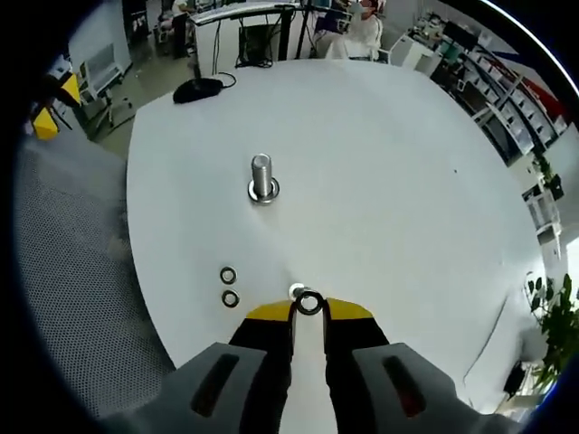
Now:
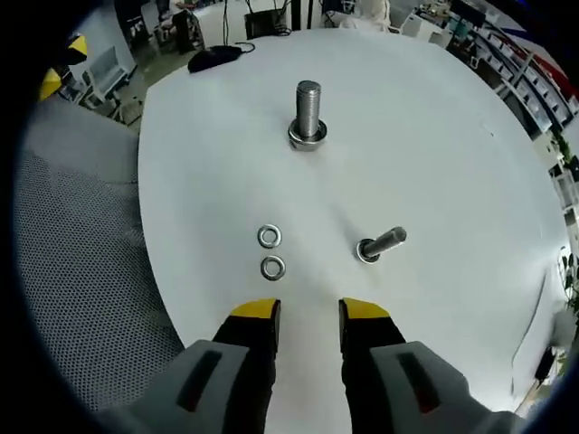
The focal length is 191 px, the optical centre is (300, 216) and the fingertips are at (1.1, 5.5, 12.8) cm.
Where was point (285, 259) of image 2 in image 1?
[240, 293]
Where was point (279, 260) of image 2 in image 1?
[235, 293]
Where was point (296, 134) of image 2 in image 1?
[253, 192]
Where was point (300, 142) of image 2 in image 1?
[256, 200]
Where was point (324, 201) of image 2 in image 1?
[273, 249]
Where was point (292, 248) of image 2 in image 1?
[245, 285]
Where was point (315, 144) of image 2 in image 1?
[269, 201]
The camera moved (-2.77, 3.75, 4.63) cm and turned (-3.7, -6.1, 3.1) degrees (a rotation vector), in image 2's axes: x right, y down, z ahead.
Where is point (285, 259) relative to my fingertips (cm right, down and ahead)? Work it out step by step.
Same point in image 1: (240, 293)
Lens distortion: too large to triangulate
Estimated depth ≈ 14.5 cm
Right of the camera = (x − centre x) × depth / focal length = (285 − 300) × 14.5 / 191 = -1.1 cm
Down from the camera = (y − centre y) × depth / focal length = (259 − 216) × 14.5 / 191 = 3.3 cm
Offset = (right, down, depth) − fingertips = (-1.1, 3.3, 14.5) − (1.1, 5.5, 12.8) = (-2.2, -2.2, 1.7) cm
Between the fingers? no
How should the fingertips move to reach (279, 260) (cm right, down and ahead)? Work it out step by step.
Same point in image 1: (235, 293)
Lens distortion: too large to triangulate
Estimated depth ≈ 14.4 cm
Right of the camera = (x − centre x) × depth / focal length = (279 − 300) × 14.4 / 191 = -1.6 cm
Down from the camera = (y − centre y) × depth / focal length = (260 − 216) × 14.4 / 191 = 3.3 cm
Offset = (right, down, depth) − fingertips = (-1.6, 3.3, 14.4) − (1.1, 5.5, 12.8) = (-2.7, -2.2, 1.6) cm
Between the fingers? no
